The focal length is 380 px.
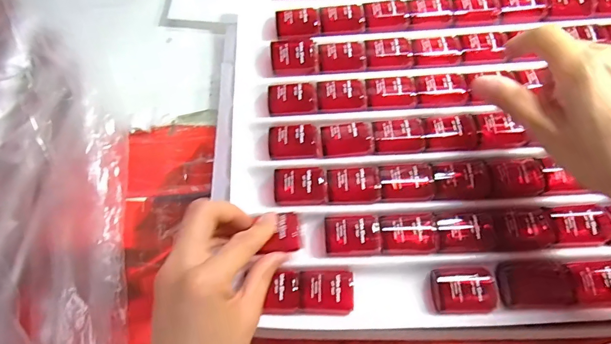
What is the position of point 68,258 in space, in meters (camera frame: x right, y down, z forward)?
(-0.193, 0.070, 0.308)

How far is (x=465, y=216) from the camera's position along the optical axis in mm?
290

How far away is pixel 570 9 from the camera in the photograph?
353 millimetres

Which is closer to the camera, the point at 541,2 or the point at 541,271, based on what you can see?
the point at 541,271

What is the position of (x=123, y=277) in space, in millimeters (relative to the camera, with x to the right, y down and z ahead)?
(-154, 89, 318)

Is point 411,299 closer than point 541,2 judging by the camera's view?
Yes

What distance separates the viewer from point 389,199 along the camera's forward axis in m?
0.302

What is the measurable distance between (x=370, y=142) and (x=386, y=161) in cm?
2.0

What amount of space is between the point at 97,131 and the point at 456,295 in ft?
1.028

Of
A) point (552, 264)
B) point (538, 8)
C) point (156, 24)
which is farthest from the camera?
point (156, 24)

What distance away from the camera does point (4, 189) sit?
27.2 centimetres

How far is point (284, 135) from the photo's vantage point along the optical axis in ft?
1.042

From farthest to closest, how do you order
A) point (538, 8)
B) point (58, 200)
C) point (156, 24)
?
point (156, 24) > point (538, 8) > point (58, 200)

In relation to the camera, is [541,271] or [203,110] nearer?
[541,271]

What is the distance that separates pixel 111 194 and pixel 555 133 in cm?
32.1

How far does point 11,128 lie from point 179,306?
191 mm

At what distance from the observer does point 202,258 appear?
0.232m

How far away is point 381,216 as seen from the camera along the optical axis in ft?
0.972

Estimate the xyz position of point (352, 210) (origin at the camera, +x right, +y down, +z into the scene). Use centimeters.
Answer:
(3.8, 3.1, 30.1)

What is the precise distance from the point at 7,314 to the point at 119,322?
0.074 m

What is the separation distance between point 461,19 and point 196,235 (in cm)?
31.0

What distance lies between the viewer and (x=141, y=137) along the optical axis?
0.376 m

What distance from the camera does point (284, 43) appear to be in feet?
1.137
